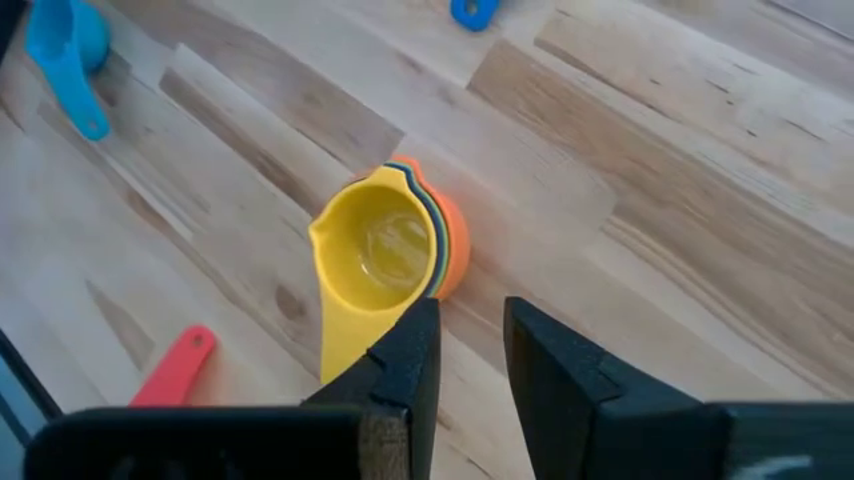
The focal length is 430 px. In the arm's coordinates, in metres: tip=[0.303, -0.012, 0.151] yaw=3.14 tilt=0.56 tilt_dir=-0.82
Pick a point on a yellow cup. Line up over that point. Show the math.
Yellow cup: pixel (387, 232)
Spot straight below the gripper: (560, 282)
Gap right in the picture ≈ -0.102 m
Gap up in the picture ≈ 0.031 m
Picture right, in the arm's axes = (cos(yaw), sin(yaw)) = (cos(3.14), sin(3.14)) = (-1.000, 0.002)
Picture up, in the arm's axes = (-sin(yaw), cos(yaw)) = (-0.002, -1.000)
Move = gap right × picture right + gap up × picture up = -0.102 × (-1.000, 0.002) + 0.031 × (-0.002, -1.000) = (0.102, -0.031) m
New position = tip + move = (0.303, -0.012) + (0.102, -0.031) = (0.405, -0.043) m
Distance to move = √(0.102² + (-0.031)²) = 0.107 m
Already lined up (within 0.02 m)? 0.107 ≥ 0.02, so no
